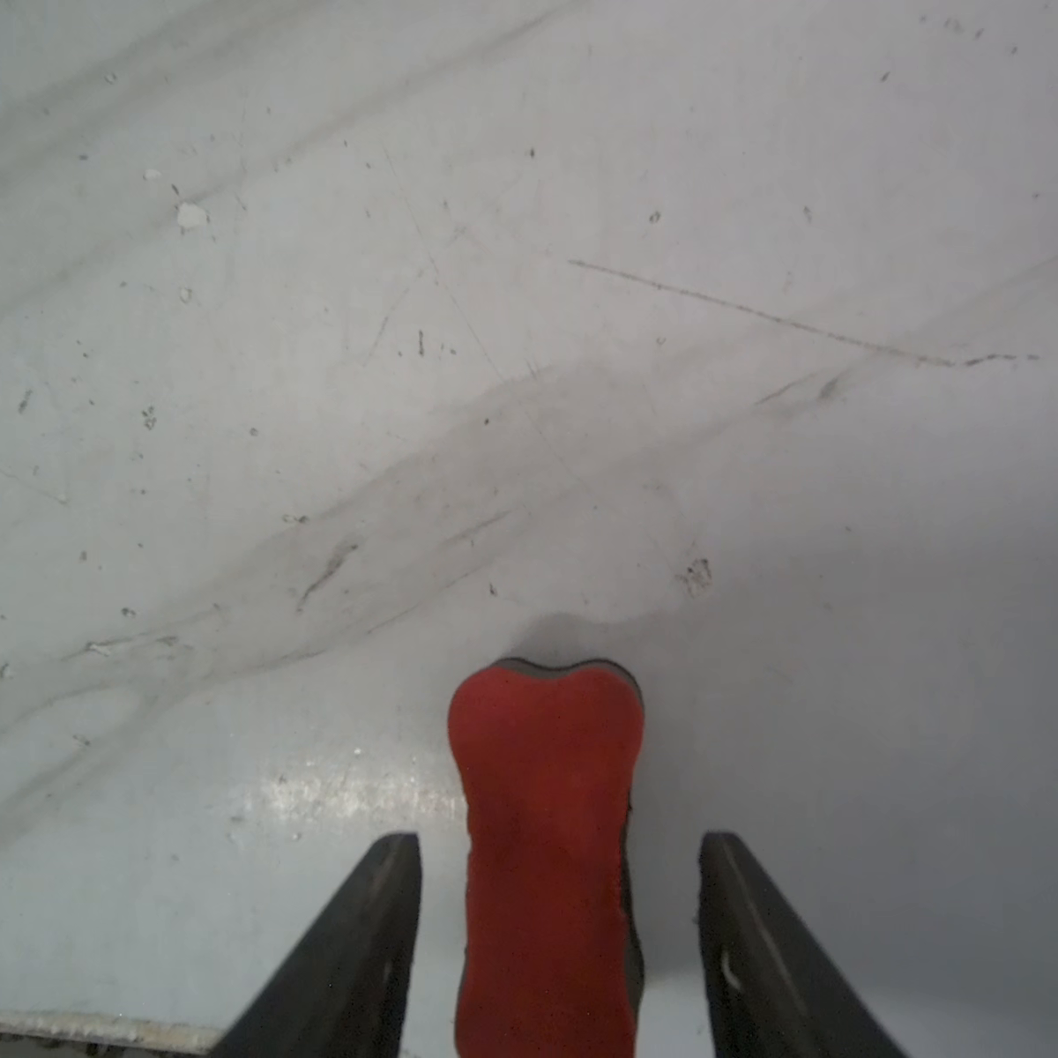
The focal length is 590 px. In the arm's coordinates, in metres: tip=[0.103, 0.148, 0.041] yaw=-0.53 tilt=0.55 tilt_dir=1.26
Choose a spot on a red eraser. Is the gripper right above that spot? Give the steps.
Red eraser: at (543, 824)
Where the gripper would land: (569, 837)
Offset right in the picture ≈ -0.005 m
Offset up in the picture ≈ 0.001 m
Picture right, in the arm's axes = (cos(yaw), sin(yaw)) = (cos(-0.53), sin(-0.53)) = (0.863, -0.506)
Picture up, in the arm's axes = (-sin(yaw), cos(yaw)) = (0.506, 0.863)
Move = offset right × picture right + offset up × picture up = -0.005 × (0.863, -0.506) + 0.001 × (0.506, 0.863) = (-0.004, 0.003) m
New position = tip + move = (0.103, 0.148) + (-0.004, 0.003) = (0.099, 0.151) m
Distance to move = √((-0.004)² + 0.003²) = 0.005 m
Lined up (within 0.02 m)? 0.005 < 0.02, so yes
